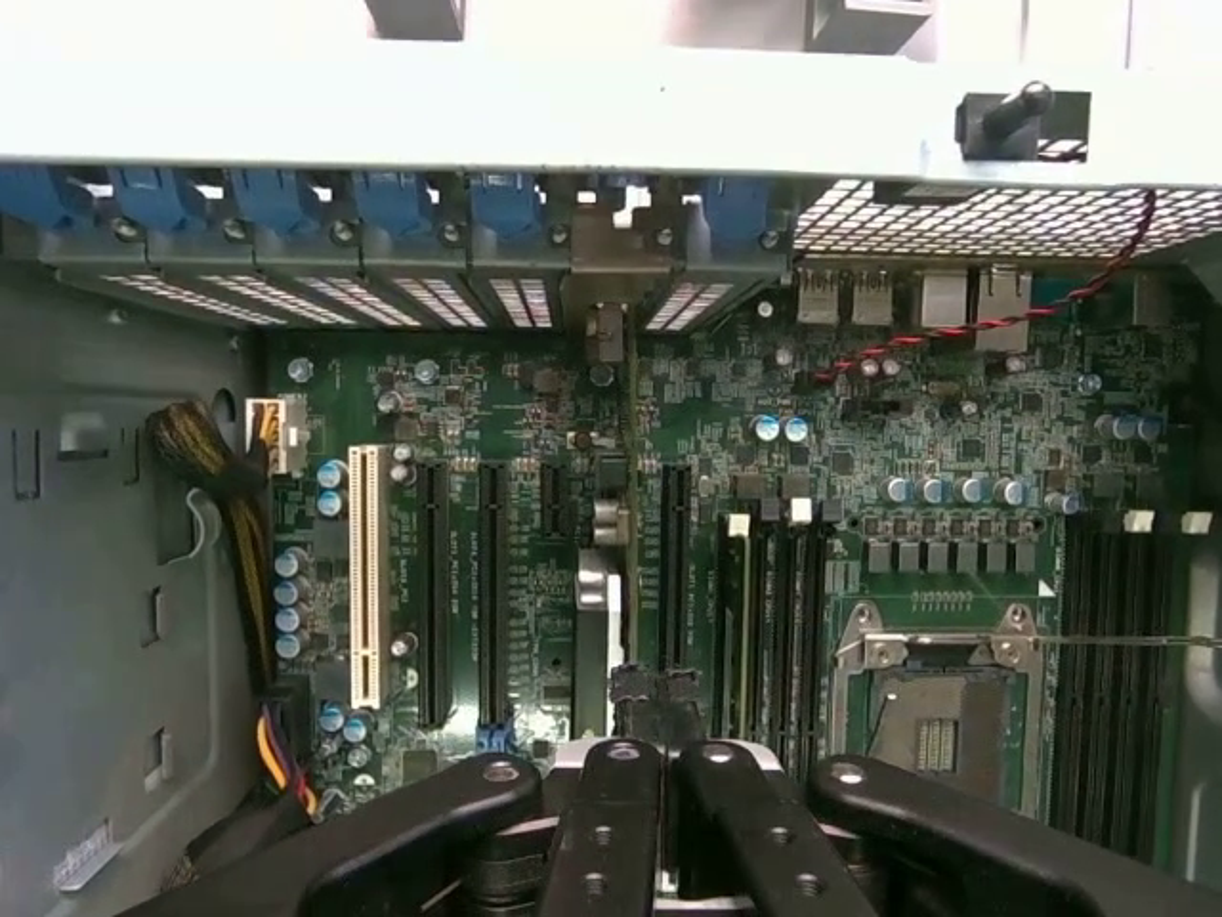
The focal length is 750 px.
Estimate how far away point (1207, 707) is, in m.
0.26
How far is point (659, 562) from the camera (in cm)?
25.7
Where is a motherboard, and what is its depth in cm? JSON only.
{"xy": [520, 516], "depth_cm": 25.6}
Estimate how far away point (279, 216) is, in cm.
13.2
